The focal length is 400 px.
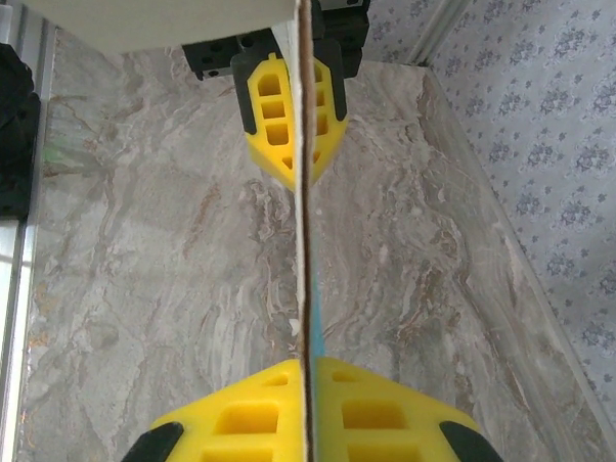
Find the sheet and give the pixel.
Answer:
[303,237]

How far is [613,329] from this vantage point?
57.7cm

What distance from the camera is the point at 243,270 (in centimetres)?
51.9

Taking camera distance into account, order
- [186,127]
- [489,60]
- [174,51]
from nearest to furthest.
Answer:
1. [186,127]
2. [174,51]
3. [489,60]

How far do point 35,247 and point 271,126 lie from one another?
15.89 inches

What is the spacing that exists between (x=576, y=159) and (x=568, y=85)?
11.8 centimetres

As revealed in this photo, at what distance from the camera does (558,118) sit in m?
0.64

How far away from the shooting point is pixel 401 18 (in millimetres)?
824

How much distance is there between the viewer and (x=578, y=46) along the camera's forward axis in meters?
0.60

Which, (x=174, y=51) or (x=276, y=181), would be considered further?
(x=174, y=51)

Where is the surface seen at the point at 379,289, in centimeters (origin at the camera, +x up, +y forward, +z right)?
(-8.3, 56.5, 10.0)

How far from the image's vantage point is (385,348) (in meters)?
0.52

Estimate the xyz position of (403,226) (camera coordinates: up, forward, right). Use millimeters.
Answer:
(7, 635, 152)

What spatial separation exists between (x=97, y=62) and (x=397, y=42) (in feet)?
1.99

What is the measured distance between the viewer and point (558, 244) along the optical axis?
64.7 cm

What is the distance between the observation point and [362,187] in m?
0.65

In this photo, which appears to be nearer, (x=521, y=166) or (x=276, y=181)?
(x=276, y=181)

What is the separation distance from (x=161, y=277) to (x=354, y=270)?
0.848 ft
